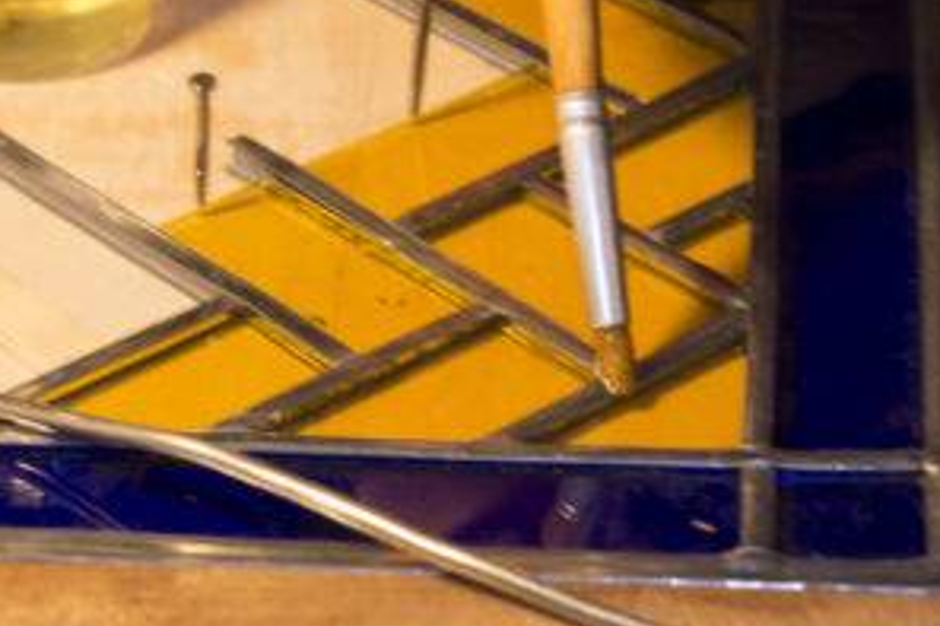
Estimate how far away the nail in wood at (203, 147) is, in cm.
98.0
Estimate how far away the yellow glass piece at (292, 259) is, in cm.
94.9
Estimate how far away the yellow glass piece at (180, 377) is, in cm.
91.9
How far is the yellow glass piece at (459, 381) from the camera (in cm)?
91.2
